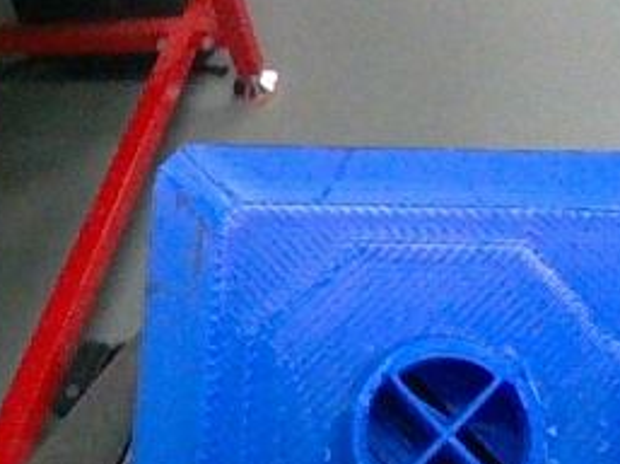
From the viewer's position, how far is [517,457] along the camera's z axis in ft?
0.217

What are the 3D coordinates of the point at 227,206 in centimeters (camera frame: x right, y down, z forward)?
(-0.6, -0.2, 6.9)

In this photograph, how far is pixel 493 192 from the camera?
0.230ft

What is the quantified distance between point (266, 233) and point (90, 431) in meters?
0.023

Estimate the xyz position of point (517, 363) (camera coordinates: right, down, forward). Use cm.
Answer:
(1.4, 0.9, 6.7)

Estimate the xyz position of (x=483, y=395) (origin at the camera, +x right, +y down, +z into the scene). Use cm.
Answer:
(1.2, 1.1, 6.7)

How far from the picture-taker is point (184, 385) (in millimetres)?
69

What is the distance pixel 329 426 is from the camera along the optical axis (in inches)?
2.64

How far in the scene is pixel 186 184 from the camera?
0.071 m

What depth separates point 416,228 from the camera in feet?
0.226

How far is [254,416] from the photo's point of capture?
6.8 centimetres

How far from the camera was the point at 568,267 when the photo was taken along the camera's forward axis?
68mm

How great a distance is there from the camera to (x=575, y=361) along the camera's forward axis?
0.222 feet
